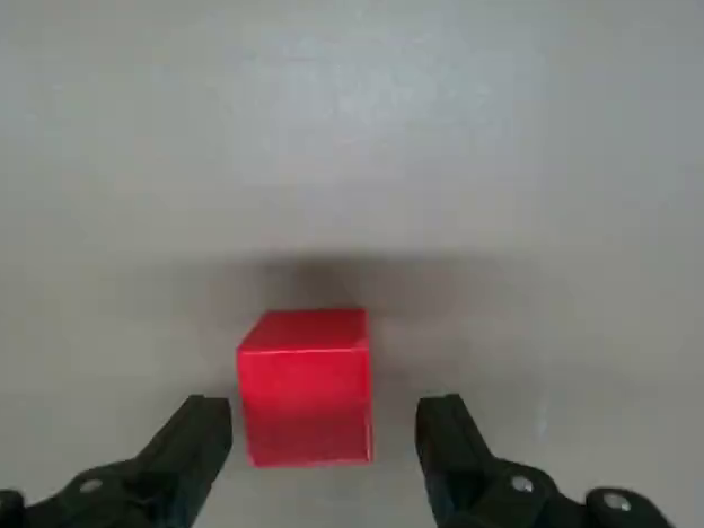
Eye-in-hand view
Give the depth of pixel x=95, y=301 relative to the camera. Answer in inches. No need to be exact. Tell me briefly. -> The depth of pixel x=95, y=301 is 8 inches.
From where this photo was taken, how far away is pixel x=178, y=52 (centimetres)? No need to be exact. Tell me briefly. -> Pixel x=178, y=52 sits 18 centimetres from the camera.
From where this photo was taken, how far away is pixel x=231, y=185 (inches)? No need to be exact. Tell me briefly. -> The z-distance from the camera to pixel x=231, y=185 is 8 inches.
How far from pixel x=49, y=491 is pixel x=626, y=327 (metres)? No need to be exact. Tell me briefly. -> As the crow flies, pixel x=626, y=327 to pixel x=49, y=491 is 0.29 metres.
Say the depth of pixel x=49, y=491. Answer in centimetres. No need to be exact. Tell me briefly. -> In camera coordinates, pixel x=49, y=491 has a depth of 22 centimetres.
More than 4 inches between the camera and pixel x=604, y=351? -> Yes.
